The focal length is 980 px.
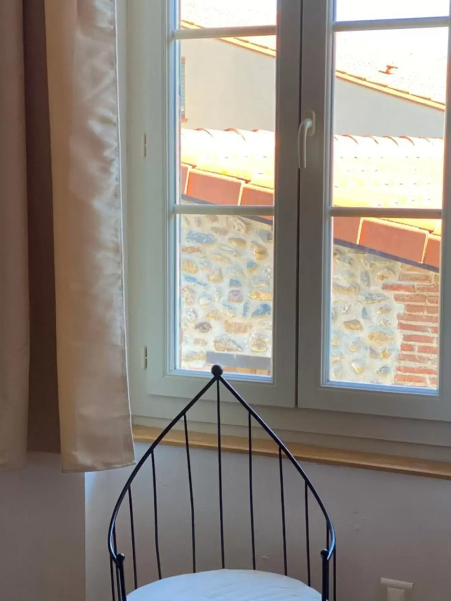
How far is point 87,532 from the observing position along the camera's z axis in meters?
2.54

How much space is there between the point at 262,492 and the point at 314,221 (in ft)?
2.28

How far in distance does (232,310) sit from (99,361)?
0.44 m

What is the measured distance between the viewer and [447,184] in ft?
7.59

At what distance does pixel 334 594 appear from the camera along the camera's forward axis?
7.07ft

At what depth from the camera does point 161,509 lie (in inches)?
102

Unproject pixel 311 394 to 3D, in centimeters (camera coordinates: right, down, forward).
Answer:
(22, 24, 249)

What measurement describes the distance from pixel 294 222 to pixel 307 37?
0.45 meters

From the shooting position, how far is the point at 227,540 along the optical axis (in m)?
2.51

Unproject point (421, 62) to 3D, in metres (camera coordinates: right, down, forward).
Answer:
(0.46, -0.56, 2.35)

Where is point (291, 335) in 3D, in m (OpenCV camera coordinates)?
(0.17, 0.09, 2.51)

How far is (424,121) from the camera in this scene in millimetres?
2351

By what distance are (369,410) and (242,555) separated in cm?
50

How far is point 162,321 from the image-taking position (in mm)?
2680

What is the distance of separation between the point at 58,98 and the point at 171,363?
792 mm

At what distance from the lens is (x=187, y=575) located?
2251mm

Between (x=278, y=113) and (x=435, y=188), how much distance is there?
45 cm

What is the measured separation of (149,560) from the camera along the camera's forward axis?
8.56 feet
